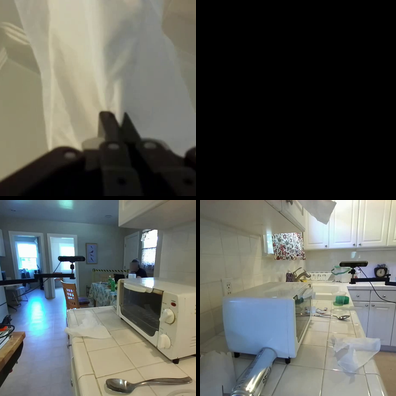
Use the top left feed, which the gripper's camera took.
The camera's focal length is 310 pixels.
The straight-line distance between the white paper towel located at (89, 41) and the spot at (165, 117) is 2.4 inches.
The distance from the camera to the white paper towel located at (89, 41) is 6.6 inches.
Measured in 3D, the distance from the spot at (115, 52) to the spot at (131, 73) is 0.5 inches.
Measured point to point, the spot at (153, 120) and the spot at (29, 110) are 4.9 inches apart.
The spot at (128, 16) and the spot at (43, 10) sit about 2.1 inches from each other.
